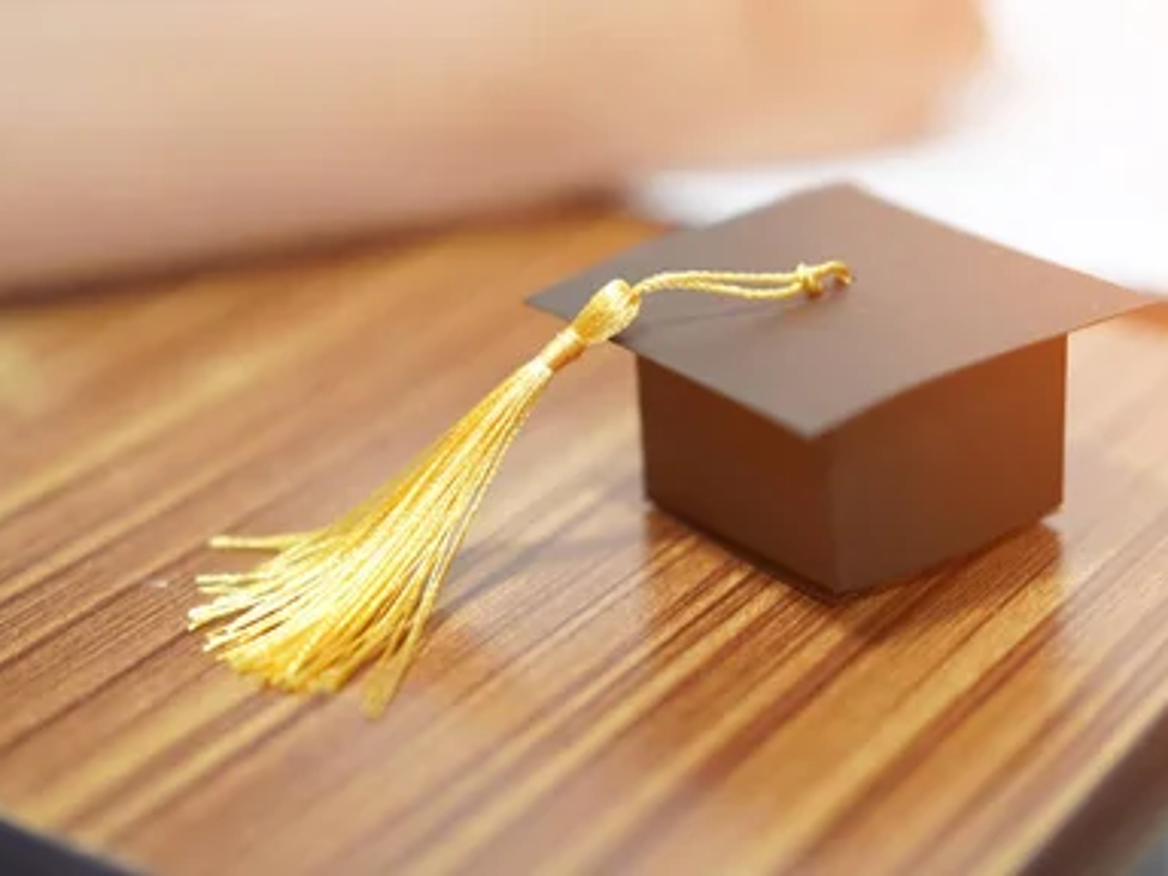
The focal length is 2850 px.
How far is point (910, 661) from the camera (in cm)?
47.4
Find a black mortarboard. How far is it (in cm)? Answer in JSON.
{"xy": [728, 427], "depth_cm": 49.8}
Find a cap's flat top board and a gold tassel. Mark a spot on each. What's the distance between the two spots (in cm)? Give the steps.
Cap's flat top board: at (850, 326), depth ≈ 49.7 cm
Gold tassel: at (415, 524), depth ≈ 50.3 cm
Difference across the image ≈ 8.4 cm
Depth difference = 50.3 − 49.7 = 0.6 cm
Straight-line distance = √(difference across the image² + depth difference²) = √(8.4² + 0.6²) = 8.4 cm
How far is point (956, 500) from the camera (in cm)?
49.5
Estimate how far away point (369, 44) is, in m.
0.639
